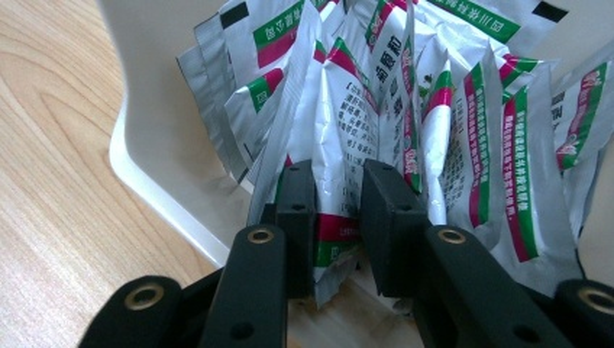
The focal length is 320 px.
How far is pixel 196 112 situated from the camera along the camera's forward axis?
11.3 cm

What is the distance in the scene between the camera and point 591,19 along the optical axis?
0.378 feet

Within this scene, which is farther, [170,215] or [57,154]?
[57,154]

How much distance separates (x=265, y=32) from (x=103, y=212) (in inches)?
4.23

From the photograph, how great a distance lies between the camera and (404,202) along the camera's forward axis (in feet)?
0.247

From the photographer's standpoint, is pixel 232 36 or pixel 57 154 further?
pixel 57 154

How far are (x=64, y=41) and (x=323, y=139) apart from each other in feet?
0.617

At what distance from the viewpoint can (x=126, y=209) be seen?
0.143 metres

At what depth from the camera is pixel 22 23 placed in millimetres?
182

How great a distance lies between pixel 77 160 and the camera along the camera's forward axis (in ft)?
0.490

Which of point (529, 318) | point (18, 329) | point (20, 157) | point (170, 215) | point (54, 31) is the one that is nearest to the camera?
point (529, 318)

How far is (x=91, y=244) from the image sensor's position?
13.3 centimetres

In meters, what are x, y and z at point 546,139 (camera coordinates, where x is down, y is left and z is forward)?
(-0.010, -0.069, 0.090)

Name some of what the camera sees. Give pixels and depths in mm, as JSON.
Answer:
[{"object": "box", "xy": [155, 145], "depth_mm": 104}]

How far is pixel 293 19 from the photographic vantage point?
9.8 centimetres

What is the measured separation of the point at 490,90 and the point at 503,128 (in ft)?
0.055

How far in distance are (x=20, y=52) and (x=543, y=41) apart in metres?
0.256

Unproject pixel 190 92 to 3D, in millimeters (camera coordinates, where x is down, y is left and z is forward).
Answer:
(-27, 39, 105)
